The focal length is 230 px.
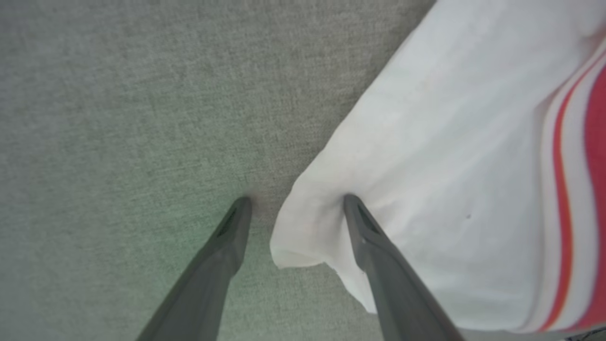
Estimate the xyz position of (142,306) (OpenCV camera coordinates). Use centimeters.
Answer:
(-7.8, 6.1, 10.9)

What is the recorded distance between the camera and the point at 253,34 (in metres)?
0.078

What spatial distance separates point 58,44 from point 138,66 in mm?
29

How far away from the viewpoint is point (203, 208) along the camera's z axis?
95 mm

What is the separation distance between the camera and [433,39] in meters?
0.082

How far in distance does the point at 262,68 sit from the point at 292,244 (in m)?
0.072

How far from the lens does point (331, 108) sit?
0.087m

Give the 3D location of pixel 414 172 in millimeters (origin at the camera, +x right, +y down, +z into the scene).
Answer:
(48, -4, 99)

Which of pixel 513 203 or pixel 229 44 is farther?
pixel 513 203

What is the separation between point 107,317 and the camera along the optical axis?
0.110 meters

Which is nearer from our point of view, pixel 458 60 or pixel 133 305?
pixel 458 60

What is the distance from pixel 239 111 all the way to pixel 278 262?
0.068 m

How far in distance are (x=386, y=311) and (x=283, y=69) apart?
0.085 metres

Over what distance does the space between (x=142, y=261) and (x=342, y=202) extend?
0.302 ft

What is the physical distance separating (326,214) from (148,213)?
74mm

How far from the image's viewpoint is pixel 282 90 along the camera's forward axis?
0.084 metres

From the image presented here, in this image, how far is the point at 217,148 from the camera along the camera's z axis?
88mm

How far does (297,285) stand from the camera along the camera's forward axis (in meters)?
0.113

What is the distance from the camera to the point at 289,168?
0.304 feet

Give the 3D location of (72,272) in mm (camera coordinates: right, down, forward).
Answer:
(-105, 42, 100)
